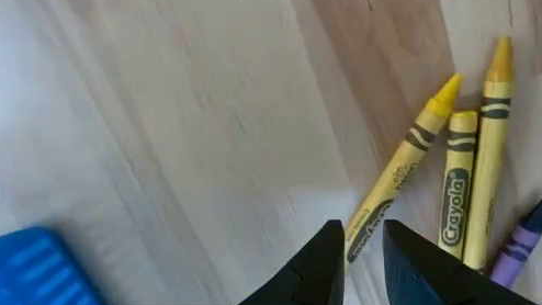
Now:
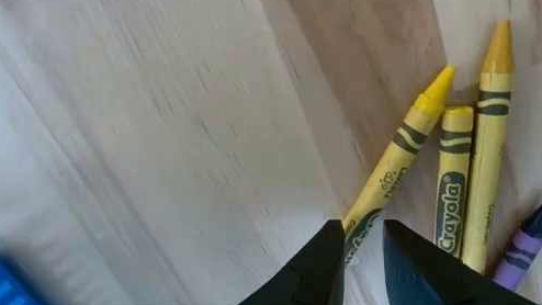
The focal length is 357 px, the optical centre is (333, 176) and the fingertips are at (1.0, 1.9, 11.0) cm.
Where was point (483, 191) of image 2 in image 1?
[484, 187]
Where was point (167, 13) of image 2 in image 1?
[215, 25]
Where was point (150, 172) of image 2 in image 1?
[190, 163]
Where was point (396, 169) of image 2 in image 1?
[407, 164]
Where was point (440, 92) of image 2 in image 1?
[448, 97]
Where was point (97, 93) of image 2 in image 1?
[149, 92]
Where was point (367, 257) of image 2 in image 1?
[375, 248]
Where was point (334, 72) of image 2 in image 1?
[355, 78]
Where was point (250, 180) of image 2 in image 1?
[276, 170]
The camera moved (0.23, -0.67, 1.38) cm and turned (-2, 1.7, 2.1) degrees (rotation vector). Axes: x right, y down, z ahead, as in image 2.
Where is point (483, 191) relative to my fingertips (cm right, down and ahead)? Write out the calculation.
Same point in image 1: (484, 187)
Lens distortion: small
With the camera's turn undone = (484, 187) rotated by (2, -1.7, -2.1) degrees = (472, 169)
Disparity in y = 169 − 191 = -22 px
Pixels from centre = 169 − 176 = -7 px
Depth = (focal length × move down − pixels from centre × move ahead) / disparity = (357 × (-0.67) − (-7) × 1.38) / (-22) = (-239.19 − (-9.66)) / (-22) = -229.53 / (-22) = 10.4 cm
Right of the camera = (x − centre x) × depth / focal length = (483 − 333) × 10.4 / 357 = 4.4 cm
Down from the camera = (y − centre y) × depth / focal length = (191 − 176) × 10.4 / 357 = 0.4 cm
Offset = (right, down, depth) − fingertips = (4.4, 0.4, 10.4) − (1.0, 1.9, 11.0) = (3.4, -1.5, -0.6) cm
Would closing now pinch that exact spot? maybe
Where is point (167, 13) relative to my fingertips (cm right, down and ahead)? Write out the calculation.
Same point in image 1: (215, 25)
Lens distortion: small
With the camera's turn undone = (215, 25) rotated by (2, -1.7, -2.1) degrees = (195, 13)
Disparity in x = 195 − 167 = 28 px
Pixels from centre = 195 − 333 = -138 px
Depth = (focal length × move right − pixels from centre × move ahead) / disparity = (357 × 0.23 − (-138) × 1.38) / 28 = (82.11 − (-190.44)) / 28 = 272.55 / 28 = 9.7 cm
Right of the camera = (x − centre x) × depth / focal length = (167 − 333) × 9.7 / 357 = -4.5 cm
Down from the camera = (y − centre y) × depth / focal length = (13 − 176) × 9.7 / 357 = -4.4 cm
Offset = (right, down, depth) − fingertips = (-4.5, -4.4, 9.7) − (1.0, 1.9, 11.0) = (-5.5, -6.3, -1.3) cm
Would closing now pinch that exact spot? no
